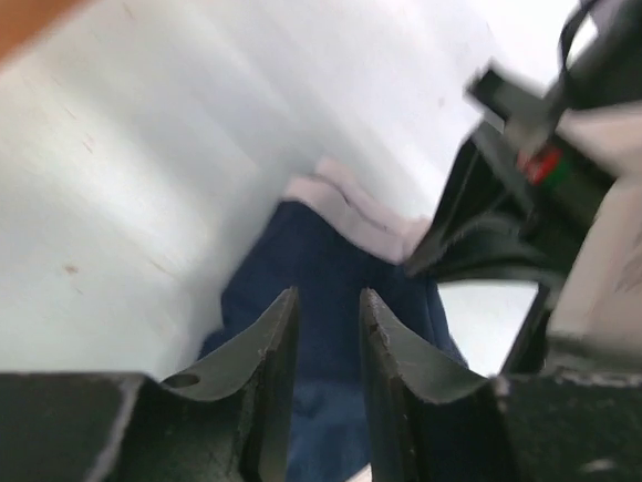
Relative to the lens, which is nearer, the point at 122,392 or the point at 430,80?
the point at 122,392

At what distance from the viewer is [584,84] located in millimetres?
134

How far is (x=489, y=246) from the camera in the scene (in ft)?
0.571

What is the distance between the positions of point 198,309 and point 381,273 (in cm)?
10.6

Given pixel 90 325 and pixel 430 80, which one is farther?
pixel 430 80

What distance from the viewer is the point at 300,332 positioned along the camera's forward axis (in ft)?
0.753

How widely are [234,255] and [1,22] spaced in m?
0.138

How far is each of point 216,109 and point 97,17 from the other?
6.8 cm

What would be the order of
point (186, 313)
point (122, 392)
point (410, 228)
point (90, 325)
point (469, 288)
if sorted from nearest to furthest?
point (122, 392), point (90, 325), point (186, 313), point (410, 228), point (469, 288)

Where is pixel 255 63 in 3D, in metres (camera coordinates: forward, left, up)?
(0.251, 0.038, 0.102)

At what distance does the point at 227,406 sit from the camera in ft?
0.182

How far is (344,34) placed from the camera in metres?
0.287

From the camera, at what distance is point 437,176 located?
30.8 centimetres

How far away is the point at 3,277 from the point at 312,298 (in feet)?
0.457

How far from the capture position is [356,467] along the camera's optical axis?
0.230 m

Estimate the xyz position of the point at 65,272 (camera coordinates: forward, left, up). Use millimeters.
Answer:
(190, 111, -14)

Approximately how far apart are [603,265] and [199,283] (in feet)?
0.586

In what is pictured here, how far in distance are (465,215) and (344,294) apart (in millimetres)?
85

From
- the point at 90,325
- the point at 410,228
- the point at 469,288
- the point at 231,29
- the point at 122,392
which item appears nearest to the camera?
the point at 122,392

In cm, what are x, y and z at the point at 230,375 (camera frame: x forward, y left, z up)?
(8.0, 1.7, -2.5)

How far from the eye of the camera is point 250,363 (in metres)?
0.086

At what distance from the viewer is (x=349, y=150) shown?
0.273m

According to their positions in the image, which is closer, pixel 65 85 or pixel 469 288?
pixel 65 85
